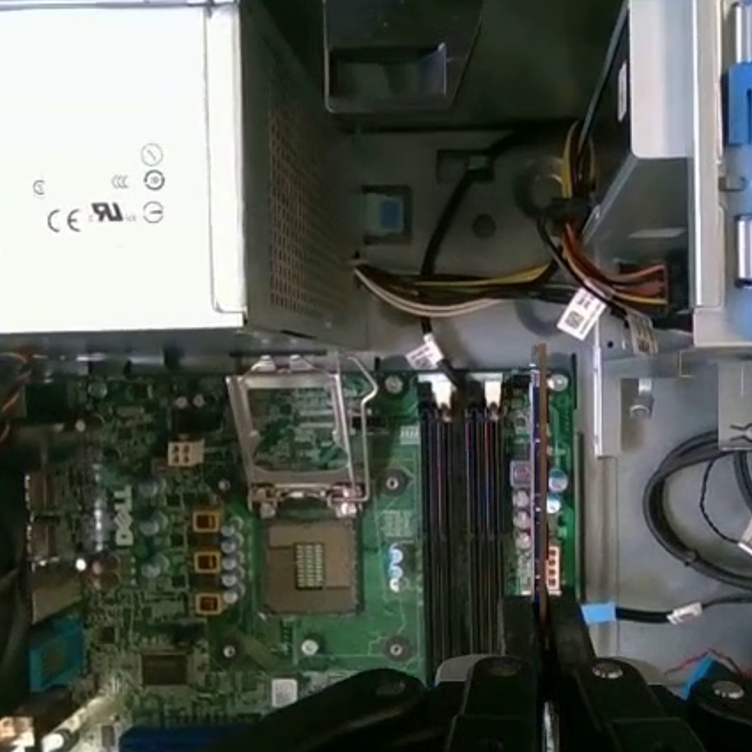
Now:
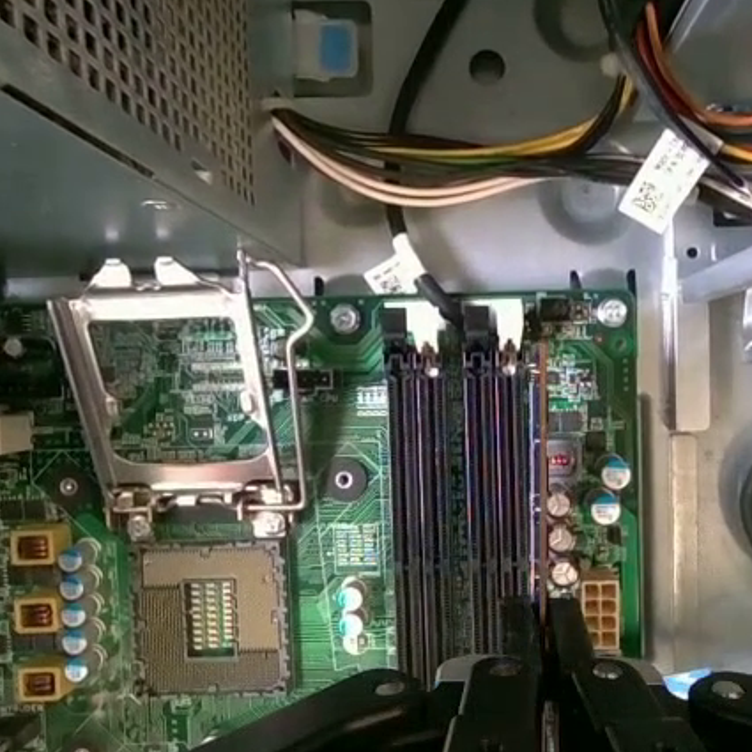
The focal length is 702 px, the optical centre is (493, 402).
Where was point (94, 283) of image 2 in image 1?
[254, 369]
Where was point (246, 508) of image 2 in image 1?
[333, 499]
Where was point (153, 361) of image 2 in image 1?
[276, 409]
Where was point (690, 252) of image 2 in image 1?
[609, 344]
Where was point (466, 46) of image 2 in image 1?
[470, 212]
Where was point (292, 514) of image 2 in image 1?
[361, 503]
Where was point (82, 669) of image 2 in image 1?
[233, 595]
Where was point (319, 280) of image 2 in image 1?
[378, 358]
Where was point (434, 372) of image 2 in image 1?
[447, 419]
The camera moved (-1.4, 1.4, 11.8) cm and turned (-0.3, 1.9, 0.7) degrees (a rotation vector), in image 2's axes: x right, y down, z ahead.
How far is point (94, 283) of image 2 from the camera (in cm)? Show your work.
In image 1: (254, 369)
Lens distortion: small
With the camera's turn undone = (254, 369) rotated by (0.3, -1.9, -0.7) degrees = (227, 368)
Parallax in x = 227 - 94 = 133 px
Pixels from centre = 227 - 493 = -266 px
Depth = (focal length * move right - pixels from centre * move ahead) / parallax = (702 * (-1.4) - (-266) * 11.8) / 133 = (-982.8 - (-3138.8)) / 133 = 2156 / 133 = 16.2 cm
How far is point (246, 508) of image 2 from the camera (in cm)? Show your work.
In image 1: (333, 499)
Lens distortion: small
With the camera's turn undone = (333, 499) rotated by (0.3, -1.9, -0.7) degrees = (310, 498)
Parallax in x = 310 - 246 = 64 px
Pixels from centre = 310 - 493 = -183 px
Depth = (focal length * move right - pixels from centre * move ahead) / parallax = (702 * (-1.4) - (-183) * 11.8) / 64 = (-982.8 - (-2159.4)) / 64 = 1176.6 / 64 = 18.4 cm
